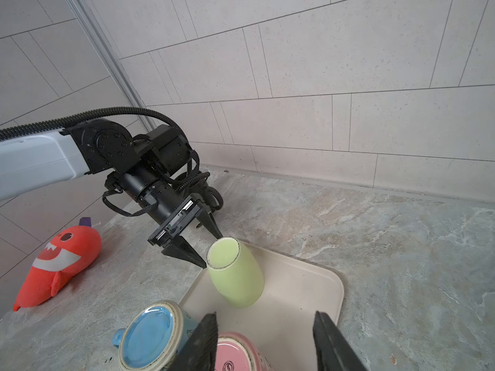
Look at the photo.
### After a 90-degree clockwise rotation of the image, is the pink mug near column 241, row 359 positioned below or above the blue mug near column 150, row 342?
below

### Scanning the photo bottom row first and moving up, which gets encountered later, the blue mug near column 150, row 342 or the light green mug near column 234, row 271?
the light green mug

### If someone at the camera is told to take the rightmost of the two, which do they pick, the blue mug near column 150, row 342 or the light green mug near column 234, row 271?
the light green mug

